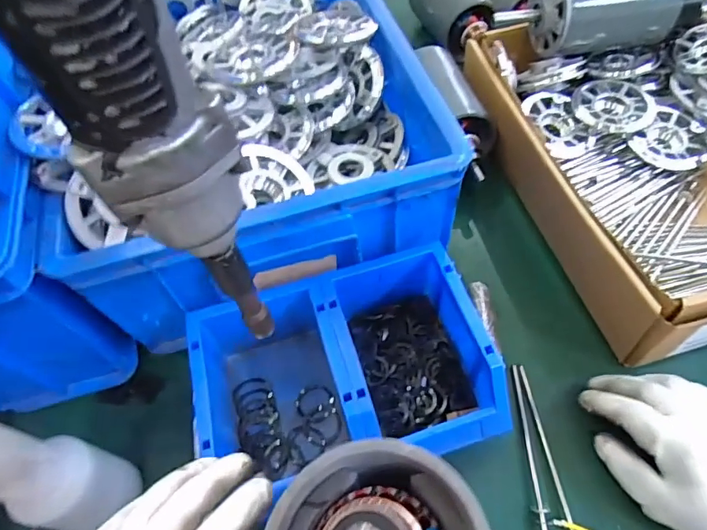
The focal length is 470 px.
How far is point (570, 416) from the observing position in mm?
365

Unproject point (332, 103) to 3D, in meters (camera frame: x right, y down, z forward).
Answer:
(-0.019, -0.149, 0.443)

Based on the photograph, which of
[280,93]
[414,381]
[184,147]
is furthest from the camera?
[280,93]

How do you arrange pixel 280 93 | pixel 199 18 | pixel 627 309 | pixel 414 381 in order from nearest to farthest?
pixel 627 309 < pixel 414 381 < pixel 280 93 < pixel 199 18

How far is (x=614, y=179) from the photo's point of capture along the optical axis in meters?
0.461

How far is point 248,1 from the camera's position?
21.87 inches

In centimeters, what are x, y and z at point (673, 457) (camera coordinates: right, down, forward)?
(20.8, 12.6, 29.4)

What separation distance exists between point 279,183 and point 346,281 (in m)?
0.095

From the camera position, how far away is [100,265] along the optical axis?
1.063 ft

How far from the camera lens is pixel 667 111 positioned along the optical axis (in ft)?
1.505

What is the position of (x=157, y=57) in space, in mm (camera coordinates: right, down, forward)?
(-49, -52, 123)

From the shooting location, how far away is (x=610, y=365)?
0.385 meters

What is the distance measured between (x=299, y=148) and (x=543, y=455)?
12.54 inches

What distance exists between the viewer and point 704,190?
43.3cm

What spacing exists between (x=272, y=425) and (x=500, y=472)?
0.183m

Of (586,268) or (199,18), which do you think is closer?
(586,268)

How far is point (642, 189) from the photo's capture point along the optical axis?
0.449m

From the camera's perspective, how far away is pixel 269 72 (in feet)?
1.356

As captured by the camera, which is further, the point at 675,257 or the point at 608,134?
the point at 608,134

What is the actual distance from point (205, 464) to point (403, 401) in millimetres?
166

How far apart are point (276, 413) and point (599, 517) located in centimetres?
25.5

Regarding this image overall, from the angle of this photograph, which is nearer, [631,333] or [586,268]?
[631,333]

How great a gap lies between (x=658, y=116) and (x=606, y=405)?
1.016 ft
